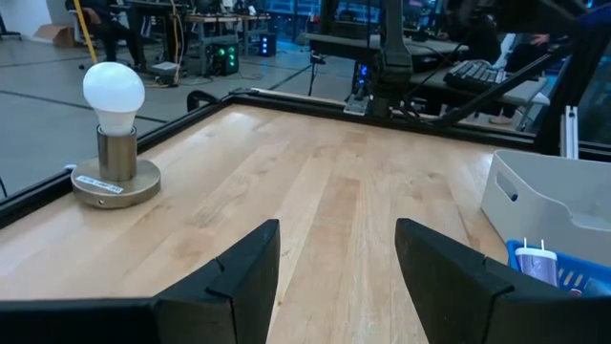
Move the end effector until it points at the bulb near column 113, row 86 — how far in each direction, sideways and vertical? In mm, please. Reply in plain English.
Answer:
Jog 215 mm left and 33 mm up.
The bulb near column 113, row 86: still ahead of the fingertips after they advance 100 mm in the direction they face? Answer yes or no.
Answer:
Yes.
